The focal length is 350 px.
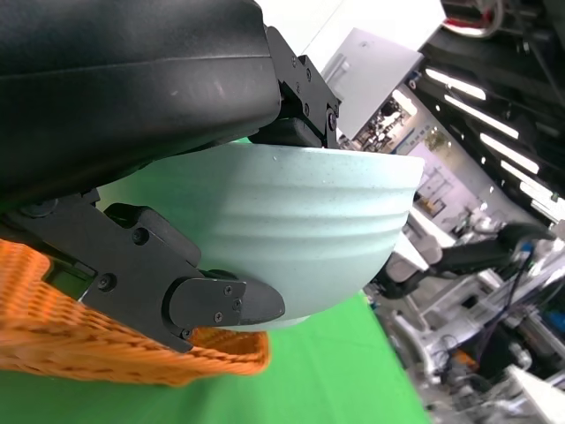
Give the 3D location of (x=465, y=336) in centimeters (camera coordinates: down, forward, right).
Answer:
(86.3, 237.0, 123.0)

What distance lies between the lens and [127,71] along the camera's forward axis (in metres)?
0.065

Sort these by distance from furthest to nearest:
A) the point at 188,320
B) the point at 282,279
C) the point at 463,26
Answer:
1. the point at 463,26
2. the point at 282,279
3. the point at 188,320

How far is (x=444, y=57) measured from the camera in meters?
5.865

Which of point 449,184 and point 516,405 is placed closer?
point 516,405

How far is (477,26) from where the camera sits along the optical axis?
484.9 centimetres

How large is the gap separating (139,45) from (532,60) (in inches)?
236.13

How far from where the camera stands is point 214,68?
0.079m

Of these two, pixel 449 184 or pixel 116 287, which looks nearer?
pixel 116 287

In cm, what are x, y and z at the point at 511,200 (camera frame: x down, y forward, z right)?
(-23.5, 633.8, 414.6)

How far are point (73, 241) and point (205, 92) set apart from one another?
47mm

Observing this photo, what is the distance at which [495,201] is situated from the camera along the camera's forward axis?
633.4 centimetres

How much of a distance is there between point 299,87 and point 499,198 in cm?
732.1

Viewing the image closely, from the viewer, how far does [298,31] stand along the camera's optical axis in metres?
1.883

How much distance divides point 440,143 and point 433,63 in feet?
4.725

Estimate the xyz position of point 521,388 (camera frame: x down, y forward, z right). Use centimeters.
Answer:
(60.7, 117.5, 80.5)

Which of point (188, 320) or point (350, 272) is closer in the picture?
point (188, 320)

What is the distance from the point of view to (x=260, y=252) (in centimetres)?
14.9

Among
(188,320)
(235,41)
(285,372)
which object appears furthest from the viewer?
(285,372)

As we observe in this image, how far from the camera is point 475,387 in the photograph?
2.569 metres

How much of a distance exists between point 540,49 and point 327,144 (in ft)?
17.426

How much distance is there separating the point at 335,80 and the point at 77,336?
4.648 feet

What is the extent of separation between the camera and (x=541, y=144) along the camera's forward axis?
18.703ft
